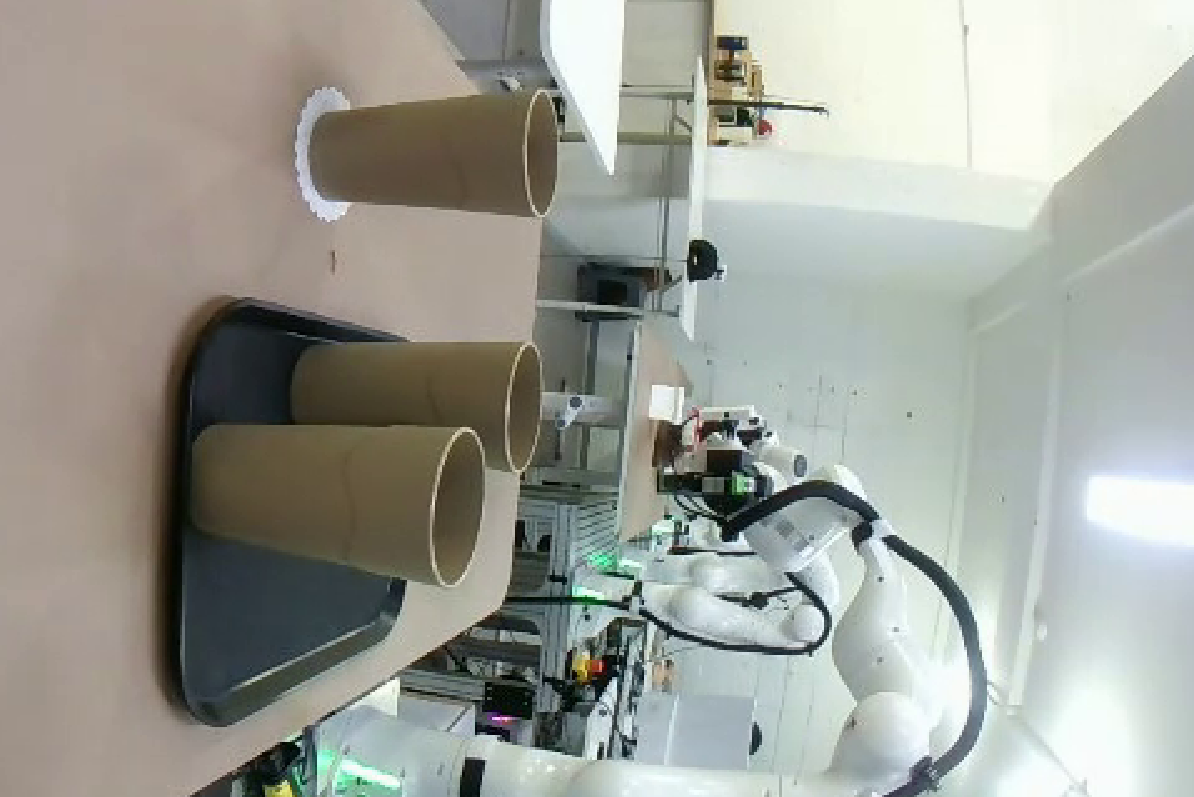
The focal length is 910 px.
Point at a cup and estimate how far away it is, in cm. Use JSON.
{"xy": [480, 386], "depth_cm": 54.8}
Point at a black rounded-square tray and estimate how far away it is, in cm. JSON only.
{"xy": [263, 618], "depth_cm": 63.6}
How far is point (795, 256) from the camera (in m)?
4.44
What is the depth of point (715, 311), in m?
4.71
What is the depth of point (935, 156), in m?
3.70
